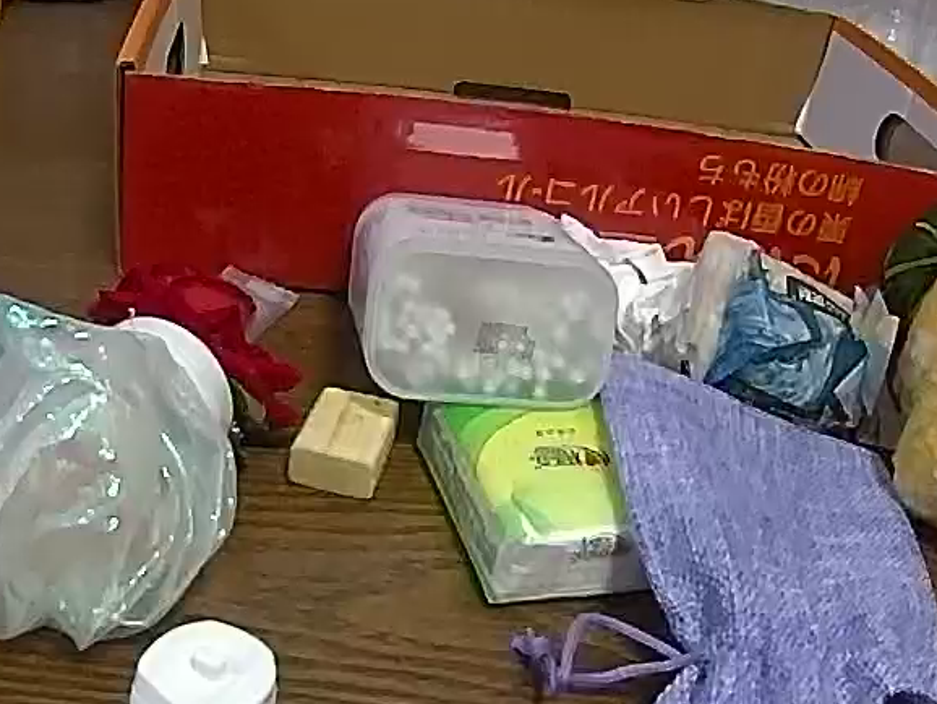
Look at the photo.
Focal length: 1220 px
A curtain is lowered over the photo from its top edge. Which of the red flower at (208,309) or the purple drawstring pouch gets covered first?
the red flower
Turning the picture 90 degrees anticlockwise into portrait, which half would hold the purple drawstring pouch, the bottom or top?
top
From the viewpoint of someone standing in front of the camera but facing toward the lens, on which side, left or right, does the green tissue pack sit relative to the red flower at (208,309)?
left
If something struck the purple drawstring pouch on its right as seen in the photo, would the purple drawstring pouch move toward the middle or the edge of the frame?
the middle
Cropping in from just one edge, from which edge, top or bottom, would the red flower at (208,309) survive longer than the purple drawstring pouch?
bottom
